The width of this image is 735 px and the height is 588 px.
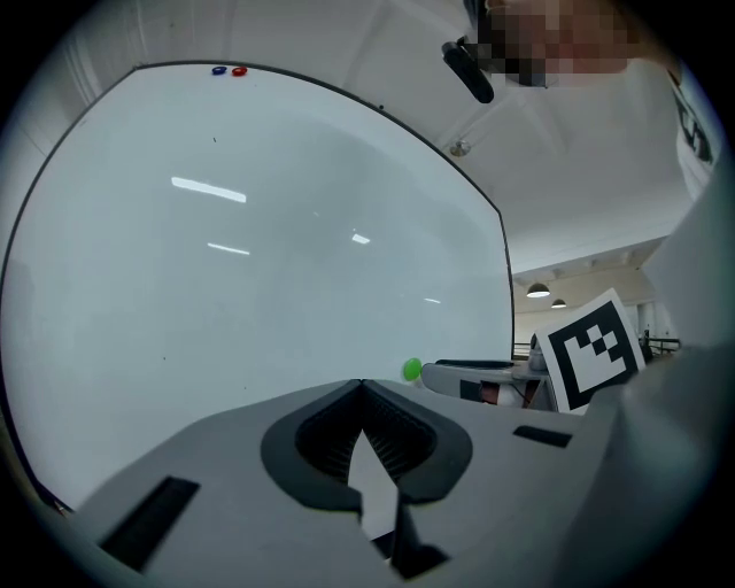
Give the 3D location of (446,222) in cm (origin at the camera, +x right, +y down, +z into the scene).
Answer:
(15.4, -14.0, 30.5)

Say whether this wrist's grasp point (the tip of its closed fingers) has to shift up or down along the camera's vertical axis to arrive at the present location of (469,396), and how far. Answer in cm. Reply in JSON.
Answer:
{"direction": "down", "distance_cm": 3.6}

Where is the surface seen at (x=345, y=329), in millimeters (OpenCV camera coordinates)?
(-23, 37, 181)

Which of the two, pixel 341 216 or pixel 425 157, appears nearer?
pixel 341 216

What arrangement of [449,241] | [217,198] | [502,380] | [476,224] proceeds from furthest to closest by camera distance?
1. [476,224]
2. [449,241]
3. [217,198]
4. [502,380]

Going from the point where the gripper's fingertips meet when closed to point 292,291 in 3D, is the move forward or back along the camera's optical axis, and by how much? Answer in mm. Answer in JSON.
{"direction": "forward", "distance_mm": 49}

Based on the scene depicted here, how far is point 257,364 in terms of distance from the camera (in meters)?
0.135

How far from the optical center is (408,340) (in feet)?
0.727

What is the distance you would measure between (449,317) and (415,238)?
0.465 ft

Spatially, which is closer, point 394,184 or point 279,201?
point 279,201

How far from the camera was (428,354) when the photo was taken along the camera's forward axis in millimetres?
239

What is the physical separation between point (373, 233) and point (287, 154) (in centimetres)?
15.0

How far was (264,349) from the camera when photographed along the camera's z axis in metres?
0.140

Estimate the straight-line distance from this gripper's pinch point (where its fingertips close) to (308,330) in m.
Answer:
0.085

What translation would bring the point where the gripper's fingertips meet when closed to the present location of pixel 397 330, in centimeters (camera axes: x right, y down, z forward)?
(3.2, -0.7, 10.5)

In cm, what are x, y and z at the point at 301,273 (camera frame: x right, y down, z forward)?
(-6.5, -2.0, 16.6)

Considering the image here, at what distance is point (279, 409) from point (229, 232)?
160 mm

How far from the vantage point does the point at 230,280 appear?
13.2 centimetres

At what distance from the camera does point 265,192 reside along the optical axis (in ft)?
0.506

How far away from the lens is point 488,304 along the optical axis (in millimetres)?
358

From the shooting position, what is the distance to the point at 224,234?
13.2 cm

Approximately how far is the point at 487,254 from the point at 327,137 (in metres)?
0.434

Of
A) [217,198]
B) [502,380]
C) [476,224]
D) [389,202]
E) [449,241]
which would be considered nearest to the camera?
[502,380]

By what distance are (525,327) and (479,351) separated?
4.893 metres

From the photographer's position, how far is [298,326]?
0.158 metres

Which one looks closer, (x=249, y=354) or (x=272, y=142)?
(x=249, y=354)

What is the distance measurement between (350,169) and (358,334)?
221 mm
